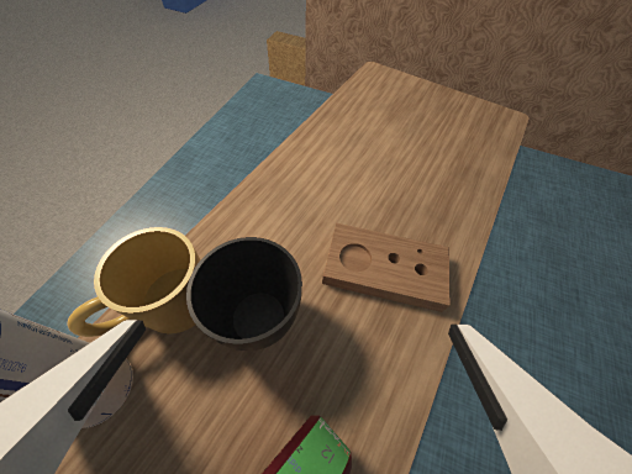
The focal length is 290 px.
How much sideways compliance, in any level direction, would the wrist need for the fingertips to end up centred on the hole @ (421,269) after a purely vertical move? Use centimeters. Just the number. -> 15.0
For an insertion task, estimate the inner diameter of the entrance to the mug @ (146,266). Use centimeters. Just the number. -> 6.4
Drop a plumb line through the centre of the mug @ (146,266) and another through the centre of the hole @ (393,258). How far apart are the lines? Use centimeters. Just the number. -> 21.0
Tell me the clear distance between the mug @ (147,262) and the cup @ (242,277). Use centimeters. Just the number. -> 0.4
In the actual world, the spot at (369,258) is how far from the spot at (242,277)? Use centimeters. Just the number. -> 12.4
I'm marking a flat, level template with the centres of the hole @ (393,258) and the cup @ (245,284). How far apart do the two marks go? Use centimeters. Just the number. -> 14.0
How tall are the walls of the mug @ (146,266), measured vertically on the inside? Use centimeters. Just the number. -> 6.4
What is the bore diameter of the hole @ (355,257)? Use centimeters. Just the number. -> 3.2
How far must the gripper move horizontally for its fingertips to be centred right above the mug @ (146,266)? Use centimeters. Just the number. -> 13.6
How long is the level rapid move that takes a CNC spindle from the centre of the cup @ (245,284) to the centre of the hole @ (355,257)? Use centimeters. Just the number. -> 10.6
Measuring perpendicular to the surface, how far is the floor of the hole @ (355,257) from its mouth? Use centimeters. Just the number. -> 0.5
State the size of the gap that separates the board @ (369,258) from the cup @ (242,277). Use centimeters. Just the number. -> 3.5
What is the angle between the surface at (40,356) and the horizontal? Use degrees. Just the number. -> 90
